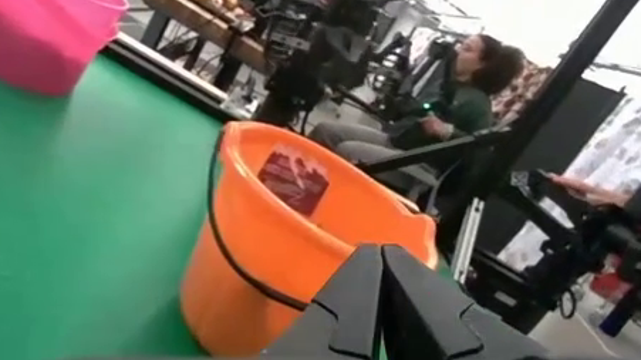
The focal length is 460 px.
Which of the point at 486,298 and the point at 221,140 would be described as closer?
the point at 221,140

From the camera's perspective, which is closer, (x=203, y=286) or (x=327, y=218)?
(x=203, y=286)

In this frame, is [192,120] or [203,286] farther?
[192,120]

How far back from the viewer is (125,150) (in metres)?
0.493

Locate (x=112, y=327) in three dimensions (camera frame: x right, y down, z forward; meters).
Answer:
(-0.130, 0.093, 0.292)

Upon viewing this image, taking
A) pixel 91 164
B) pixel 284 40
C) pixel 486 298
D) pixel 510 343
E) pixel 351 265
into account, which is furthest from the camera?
pixel 486 298

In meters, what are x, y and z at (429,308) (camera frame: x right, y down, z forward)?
(0.017, 0.020, 0.072)

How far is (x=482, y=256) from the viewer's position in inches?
34.28

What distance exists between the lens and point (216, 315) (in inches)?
11.45

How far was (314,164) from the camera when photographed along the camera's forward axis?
38.7 centimetres

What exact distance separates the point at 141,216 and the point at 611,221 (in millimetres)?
833

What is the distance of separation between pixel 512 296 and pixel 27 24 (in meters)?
0.857

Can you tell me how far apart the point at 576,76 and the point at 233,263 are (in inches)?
26.69

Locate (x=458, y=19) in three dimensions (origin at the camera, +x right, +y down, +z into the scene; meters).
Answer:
(1.554, -1.804, 5.118)

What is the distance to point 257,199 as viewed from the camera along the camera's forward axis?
0.810ft

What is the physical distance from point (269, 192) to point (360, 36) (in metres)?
0.384

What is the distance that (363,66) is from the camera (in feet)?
1.829

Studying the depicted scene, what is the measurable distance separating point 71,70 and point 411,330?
0.523 metres

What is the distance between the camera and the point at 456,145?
771 millimetres

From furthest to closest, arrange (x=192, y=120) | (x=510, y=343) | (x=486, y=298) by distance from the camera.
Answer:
(x=486, y=298) > (x=192, y=120) > (x=510, y=343)

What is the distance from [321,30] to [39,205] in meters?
0.353

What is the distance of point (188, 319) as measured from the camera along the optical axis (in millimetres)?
314

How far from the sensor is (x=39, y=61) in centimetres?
46.5
